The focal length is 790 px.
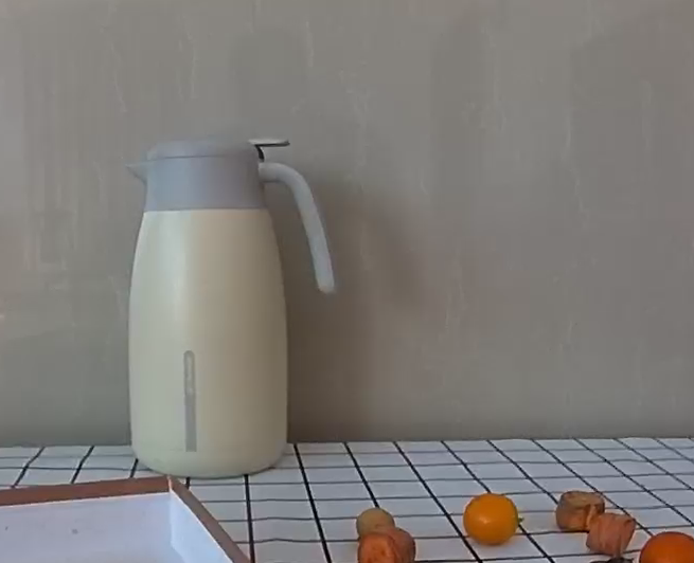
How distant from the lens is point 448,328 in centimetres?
77.7

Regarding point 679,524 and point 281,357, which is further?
point 281,357

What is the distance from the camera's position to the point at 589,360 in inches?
31.53

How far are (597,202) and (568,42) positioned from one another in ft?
0.56

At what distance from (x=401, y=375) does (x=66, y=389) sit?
1.068 ft

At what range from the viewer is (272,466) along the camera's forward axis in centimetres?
65.0

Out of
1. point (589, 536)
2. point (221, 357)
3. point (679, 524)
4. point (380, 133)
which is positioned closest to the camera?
point (589, 536)

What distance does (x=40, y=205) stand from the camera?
2.364 ft

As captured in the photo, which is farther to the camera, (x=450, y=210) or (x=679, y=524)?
(x=450, y=210)

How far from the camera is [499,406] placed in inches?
31.00

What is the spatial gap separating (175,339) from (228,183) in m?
0.13

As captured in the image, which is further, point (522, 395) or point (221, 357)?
point (522, 395)

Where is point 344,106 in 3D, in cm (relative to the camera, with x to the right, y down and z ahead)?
(0.1, -17.0, 75.7)

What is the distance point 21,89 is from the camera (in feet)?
2.34

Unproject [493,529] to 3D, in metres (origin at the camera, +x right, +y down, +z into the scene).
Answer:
(0.096, 0.154, 0.485)

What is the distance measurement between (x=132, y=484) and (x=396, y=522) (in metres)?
0.19

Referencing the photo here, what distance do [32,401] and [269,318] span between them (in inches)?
10.60

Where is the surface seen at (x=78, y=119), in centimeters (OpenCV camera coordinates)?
(-24.8, -16.4, 72.3)

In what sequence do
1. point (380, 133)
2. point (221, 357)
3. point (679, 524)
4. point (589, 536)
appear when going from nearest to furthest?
point (589, 536) < point (679, 524) < point (221, 357) < point (380, 133)

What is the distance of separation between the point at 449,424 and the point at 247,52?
16.27 inches

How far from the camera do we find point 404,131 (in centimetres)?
76.5

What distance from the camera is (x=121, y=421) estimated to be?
73.6 cm

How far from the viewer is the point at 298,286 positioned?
75.4 centimetres
